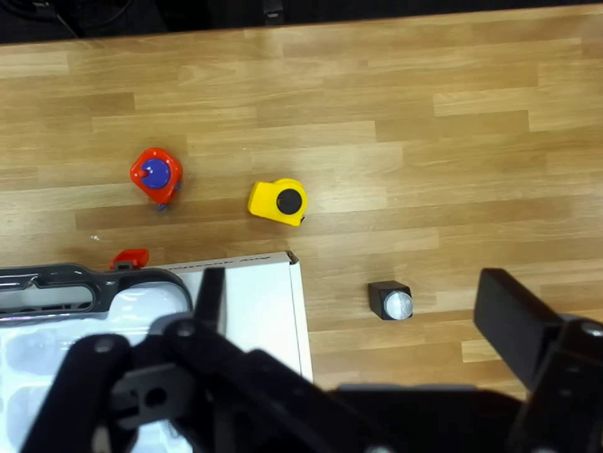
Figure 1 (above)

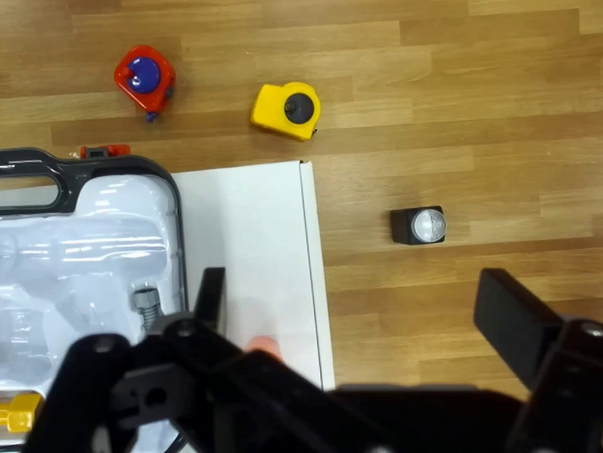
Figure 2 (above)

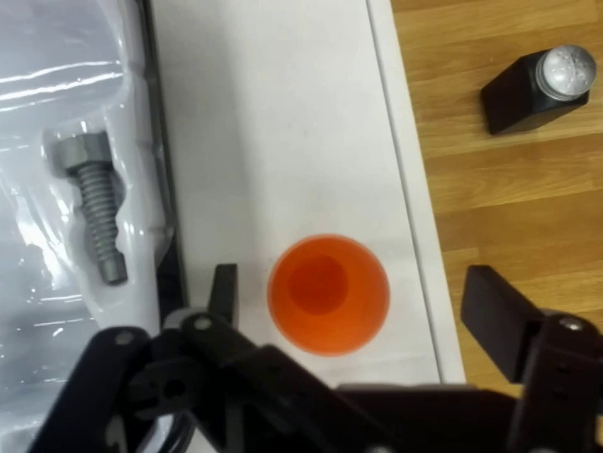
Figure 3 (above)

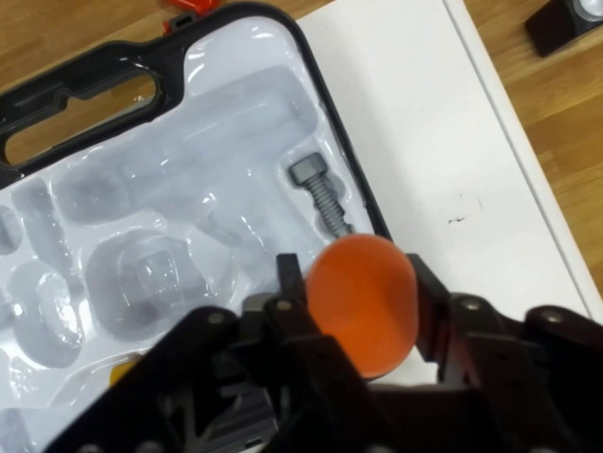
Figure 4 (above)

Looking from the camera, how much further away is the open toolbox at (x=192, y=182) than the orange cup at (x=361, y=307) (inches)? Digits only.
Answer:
5
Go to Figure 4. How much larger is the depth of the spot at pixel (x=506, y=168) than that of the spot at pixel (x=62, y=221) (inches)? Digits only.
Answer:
2
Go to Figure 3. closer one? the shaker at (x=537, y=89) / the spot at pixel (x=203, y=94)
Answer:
spot at pixel (x=203, y=94)
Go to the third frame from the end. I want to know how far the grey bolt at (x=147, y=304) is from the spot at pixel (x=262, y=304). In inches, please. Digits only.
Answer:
4
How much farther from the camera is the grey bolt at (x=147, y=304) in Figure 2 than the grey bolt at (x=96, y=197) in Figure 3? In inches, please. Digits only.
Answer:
6
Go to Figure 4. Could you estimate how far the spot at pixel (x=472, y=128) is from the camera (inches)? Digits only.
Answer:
12
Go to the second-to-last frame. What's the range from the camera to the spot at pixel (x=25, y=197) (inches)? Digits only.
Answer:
7
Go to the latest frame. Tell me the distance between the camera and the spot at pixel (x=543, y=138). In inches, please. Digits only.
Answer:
16
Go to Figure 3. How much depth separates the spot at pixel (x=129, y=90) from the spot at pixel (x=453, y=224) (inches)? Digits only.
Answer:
6
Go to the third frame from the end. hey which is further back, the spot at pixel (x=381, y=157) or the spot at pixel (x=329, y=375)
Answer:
spot at pixel (x=381, y=157)
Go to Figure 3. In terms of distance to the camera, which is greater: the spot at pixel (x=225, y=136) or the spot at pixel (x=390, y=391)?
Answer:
spot at pixel (x=225, y=136)
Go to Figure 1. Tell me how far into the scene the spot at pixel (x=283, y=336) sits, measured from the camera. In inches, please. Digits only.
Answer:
18
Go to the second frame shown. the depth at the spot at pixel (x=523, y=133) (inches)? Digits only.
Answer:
20
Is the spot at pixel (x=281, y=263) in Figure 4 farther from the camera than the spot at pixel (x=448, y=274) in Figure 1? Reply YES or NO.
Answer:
NO
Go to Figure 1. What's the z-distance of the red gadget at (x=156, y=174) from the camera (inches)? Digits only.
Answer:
20
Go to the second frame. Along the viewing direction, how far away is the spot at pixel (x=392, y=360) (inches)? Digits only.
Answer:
20
